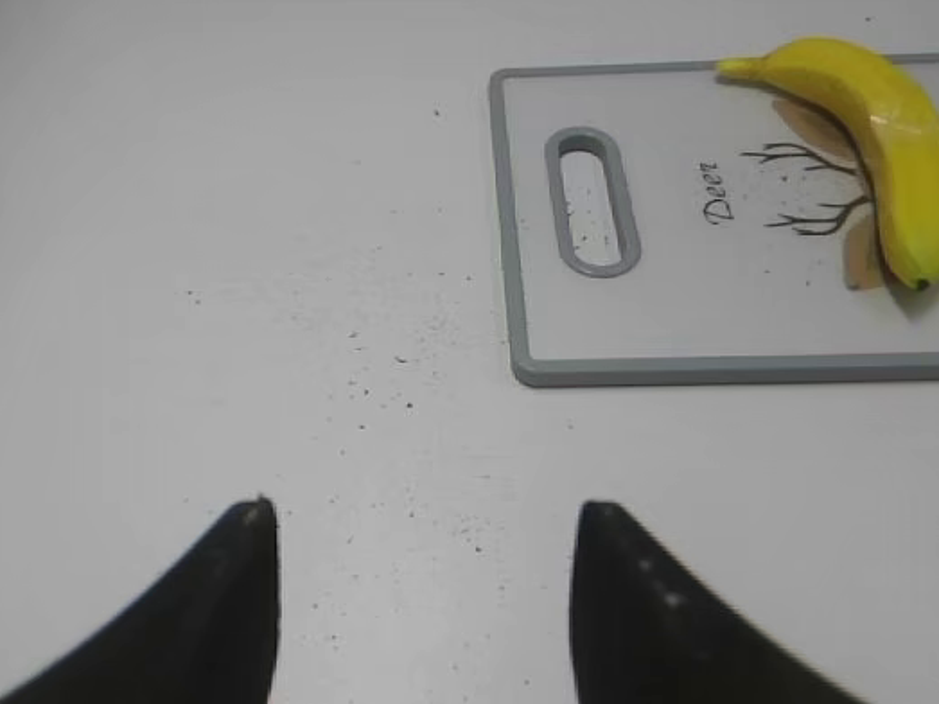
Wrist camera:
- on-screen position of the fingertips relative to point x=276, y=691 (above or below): above
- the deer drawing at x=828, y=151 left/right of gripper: right
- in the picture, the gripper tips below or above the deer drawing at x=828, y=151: below
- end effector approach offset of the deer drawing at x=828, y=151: 38.3 centimetres
